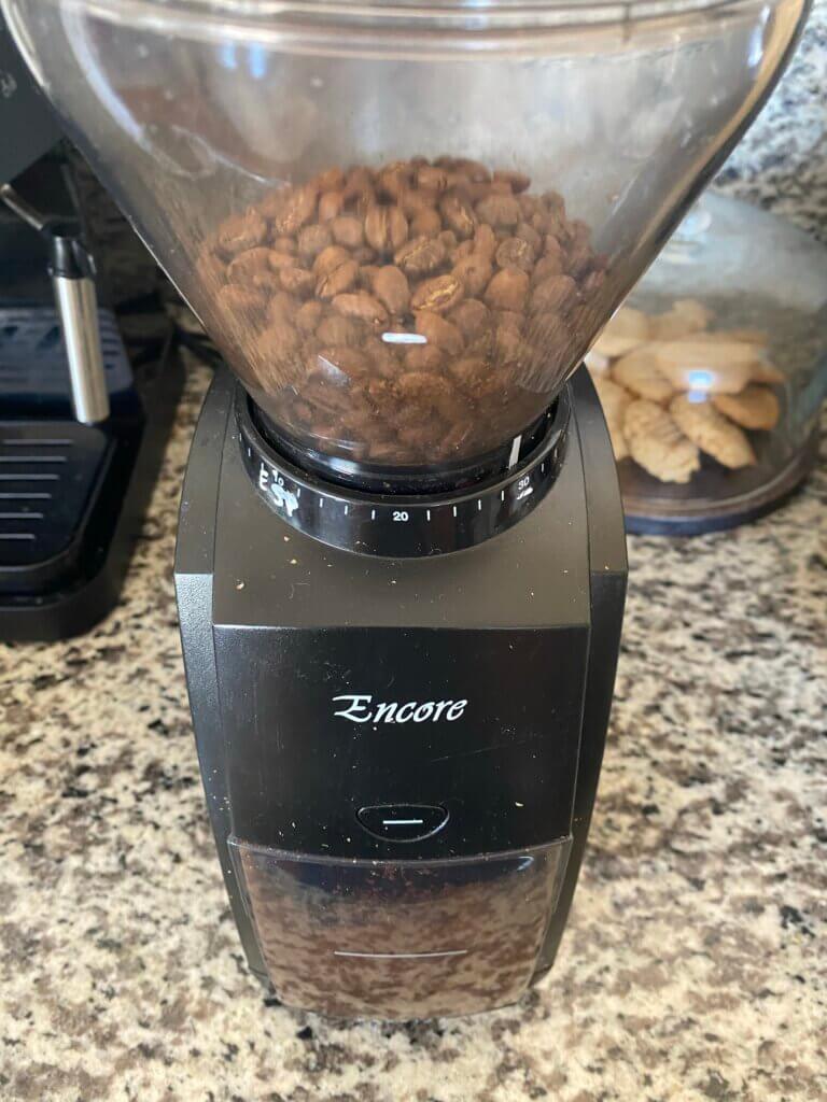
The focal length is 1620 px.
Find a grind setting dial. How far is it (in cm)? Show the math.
Pixel: (402, 511)
Opposite edges: (260, 495), (550, 485)
Size in the image = sqrt((550 - 260)^2 + (495 - 485)^2) = 290 px
Physical size: about 9.5 cm
Distance = focal length * physical size / size in the image = 1620 * 9.5 / 290 = 53.1 cm
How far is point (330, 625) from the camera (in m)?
0.511
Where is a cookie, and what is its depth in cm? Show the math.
Pixel: (705, 365)
Opposite edges: (655, 359), (753, 369)
Size in the image = sqrt((753 - 655)^2 + (369 - 359)^2) = 99 px
Physical size: about 4.9 cm
Distance = focal length * physical size / size in the image = 1620 * 4.9 / 99 = 80.2 cm
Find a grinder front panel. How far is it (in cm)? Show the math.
Pixel: (401, 807)
Opposite edges: (394, 1015), (407, 632)
Size in the image = sqrt((407 - 394)^2 + (1015 - 632)^2) = 383 px
Physical size: about 13.0 cm
Distance = focal length * physical size / size in the image = 1620 * 13.0 / 383 = 55.0 cm
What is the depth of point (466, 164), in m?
0.485
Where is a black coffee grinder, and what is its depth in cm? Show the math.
Pixel: (401, 705)
Opposite edges: (401, 494), (401, 1014)
Size in the image = 1014 - 494 = 520 px
Physical size: about 17.2 cm
Distance = focal length * physical size / size in the image = 1620 * 17.2 / 520 = 53.6 cm
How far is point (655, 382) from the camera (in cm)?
81.7
